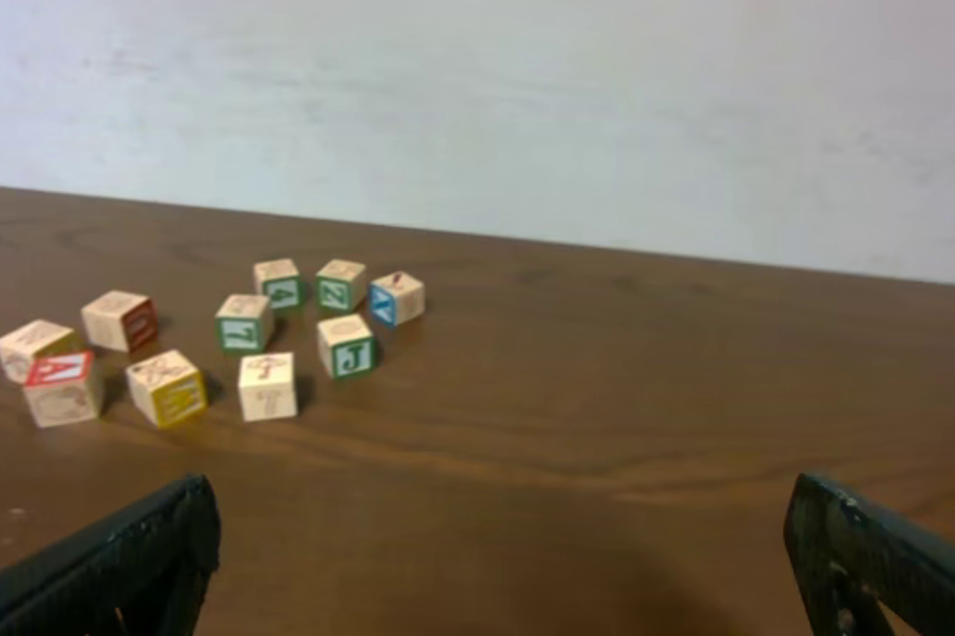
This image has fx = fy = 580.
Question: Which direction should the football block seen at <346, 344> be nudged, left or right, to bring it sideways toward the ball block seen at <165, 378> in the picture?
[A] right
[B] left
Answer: [B] left

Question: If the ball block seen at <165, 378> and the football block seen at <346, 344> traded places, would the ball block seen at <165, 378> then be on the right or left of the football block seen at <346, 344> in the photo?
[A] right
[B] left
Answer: [A] right

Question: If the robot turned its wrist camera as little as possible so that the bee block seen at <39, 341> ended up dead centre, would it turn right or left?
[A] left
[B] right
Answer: [A] left

